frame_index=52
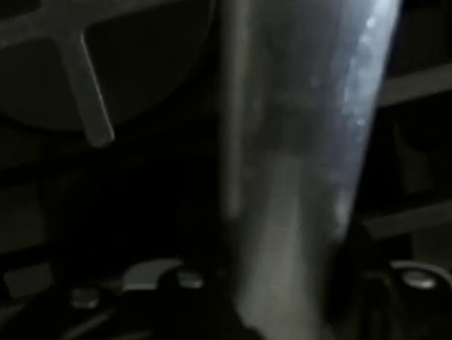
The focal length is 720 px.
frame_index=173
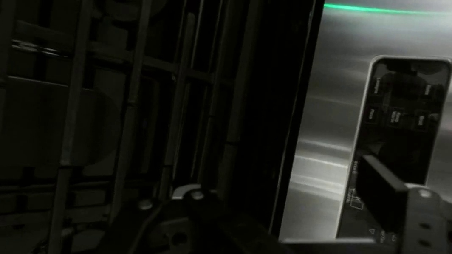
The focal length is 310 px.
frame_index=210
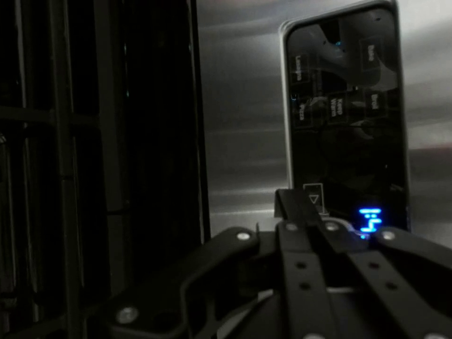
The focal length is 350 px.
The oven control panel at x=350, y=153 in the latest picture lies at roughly 20.7 cm from the camera.
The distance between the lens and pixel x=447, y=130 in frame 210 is 18.2 cm.
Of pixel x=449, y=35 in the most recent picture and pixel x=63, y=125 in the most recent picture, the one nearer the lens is pixel x=449, y=35 in the most recent picture.
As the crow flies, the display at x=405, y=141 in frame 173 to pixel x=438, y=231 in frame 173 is 22.7 cm.
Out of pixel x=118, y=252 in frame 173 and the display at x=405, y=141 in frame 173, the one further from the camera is the display at x=405, y=141 in frame 173.
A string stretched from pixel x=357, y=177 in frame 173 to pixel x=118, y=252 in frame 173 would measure 11.6 cm.
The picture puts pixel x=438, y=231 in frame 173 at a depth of 9.0 cm.
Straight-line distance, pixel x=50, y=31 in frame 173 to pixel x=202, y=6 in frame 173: 16.2 cm.
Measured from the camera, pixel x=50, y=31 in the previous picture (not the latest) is 24.5 cm away.
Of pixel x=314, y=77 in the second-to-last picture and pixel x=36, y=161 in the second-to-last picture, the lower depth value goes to pixel x=36, y=161 in the second-to-last picture.
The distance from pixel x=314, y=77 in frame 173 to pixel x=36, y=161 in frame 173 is 28.1 cm.
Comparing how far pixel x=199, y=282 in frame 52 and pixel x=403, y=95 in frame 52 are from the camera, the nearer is pixel x=199, y=282 in frame 52.
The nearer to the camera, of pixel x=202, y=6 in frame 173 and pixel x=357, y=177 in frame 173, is pixel x=357, y=177 in frame 173.
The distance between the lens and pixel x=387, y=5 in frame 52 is 12.8 cm.
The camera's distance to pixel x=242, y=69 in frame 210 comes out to 23.5 cm.
